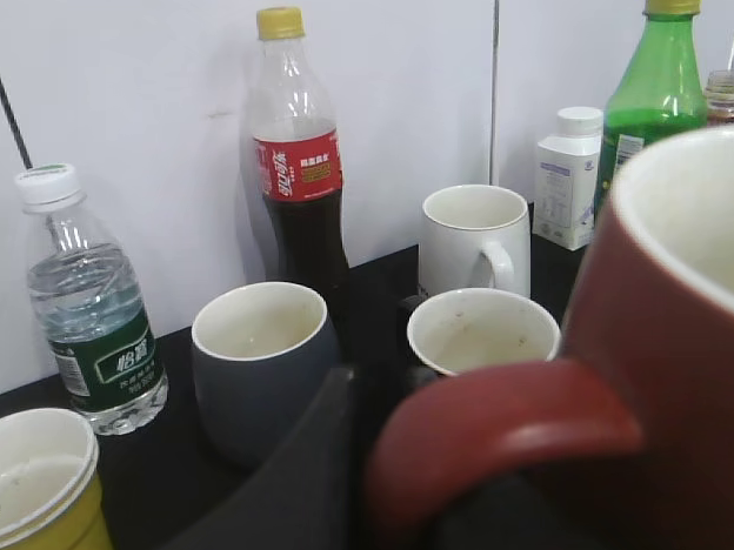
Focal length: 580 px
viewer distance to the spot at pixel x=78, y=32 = 35.5cm
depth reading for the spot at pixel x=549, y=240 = 55.4cm
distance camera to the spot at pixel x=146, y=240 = 42.9cm
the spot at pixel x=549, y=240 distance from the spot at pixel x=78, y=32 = 42.1cm
